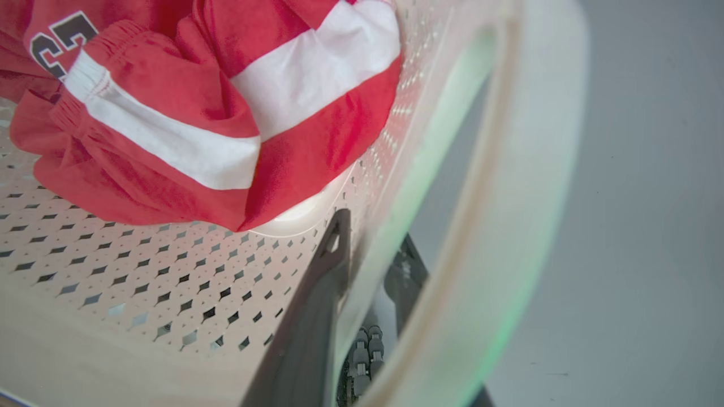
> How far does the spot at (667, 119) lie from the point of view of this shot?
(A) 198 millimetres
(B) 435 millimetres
B
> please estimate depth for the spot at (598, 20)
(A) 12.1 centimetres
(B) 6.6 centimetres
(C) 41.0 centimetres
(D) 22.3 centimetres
C
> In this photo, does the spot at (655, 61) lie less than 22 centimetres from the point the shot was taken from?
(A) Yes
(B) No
B
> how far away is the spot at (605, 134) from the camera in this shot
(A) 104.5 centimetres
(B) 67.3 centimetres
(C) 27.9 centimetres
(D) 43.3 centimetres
D
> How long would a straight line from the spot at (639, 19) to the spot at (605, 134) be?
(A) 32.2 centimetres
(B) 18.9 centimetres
B
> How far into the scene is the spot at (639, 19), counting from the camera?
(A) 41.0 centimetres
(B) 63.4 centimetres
A
